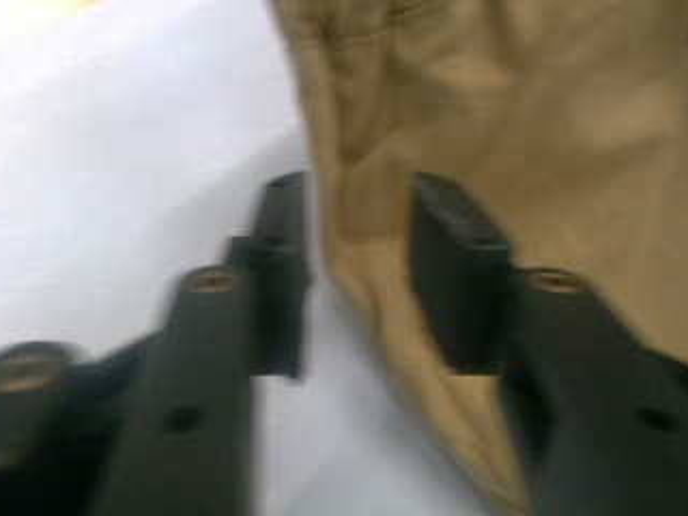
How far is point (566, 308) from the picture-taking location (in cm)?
7.0

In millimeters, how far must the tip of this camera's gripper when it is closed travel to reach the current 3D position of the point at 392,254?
48

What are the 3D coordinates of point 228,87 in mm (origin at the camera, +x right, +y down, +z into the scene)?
(-49, -73, 197)

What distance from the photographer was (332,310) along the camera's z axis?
0.540ft

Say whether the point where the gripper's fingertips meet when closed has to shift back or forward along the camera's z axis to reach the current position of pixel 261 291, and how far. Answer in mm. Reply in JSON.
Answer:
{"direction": "back", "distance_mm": 27}

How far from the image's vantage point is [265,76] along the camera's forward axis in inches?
7.99

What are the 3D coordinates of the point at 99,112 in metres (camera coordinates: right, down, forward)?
(-0.096, -0.057, 0.179)

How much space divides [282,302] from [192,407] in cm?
2.9

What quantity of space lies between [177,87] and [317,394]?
13.7cm

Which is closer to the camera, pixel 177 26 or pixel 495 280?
pixel 495 280

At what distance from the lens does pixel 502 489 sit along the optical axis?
0.140 m

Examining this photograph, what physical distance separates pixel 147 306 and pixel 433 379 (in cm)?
9.5

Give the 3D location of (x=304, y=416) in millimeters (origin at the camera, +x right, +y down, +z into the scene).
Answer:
(-13, 50, 148)

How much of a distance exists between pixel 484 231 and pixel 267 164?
12.1cm

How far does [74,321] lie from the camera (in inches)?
5.73

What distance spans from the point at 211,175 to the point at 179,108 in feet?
0.113

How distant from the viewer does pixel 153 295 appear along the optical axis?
0.505 ft

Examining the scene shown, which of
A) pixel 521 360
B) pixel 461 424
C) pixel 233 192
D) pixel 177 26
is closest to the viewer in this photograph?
pixel 521 360

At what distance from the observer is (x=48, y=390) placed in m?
0.057

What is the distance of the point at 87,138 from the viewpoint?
0.173m

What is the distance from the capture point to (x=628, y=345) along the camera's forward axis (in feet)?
0.206

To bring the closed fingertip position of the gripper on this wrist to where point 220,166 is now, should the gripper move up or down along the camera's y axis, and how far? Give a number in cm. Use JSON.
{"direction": "up", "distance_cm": 3.1}

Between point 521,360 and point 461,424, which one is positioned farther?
point 461,424

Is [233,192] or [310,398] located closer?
[310,398]

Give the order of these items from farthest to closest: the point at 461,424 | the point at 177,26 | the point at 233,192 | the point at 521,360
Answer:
the point at 177,26, the point at 233,192, the point at 461,424, the point at 521,360

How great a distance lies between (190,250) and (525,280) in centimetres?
12.1

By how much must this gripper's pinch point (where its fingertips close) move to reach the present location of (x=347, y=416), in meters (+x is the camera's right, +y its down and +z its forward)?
(0.000, 0.056, 0.043)
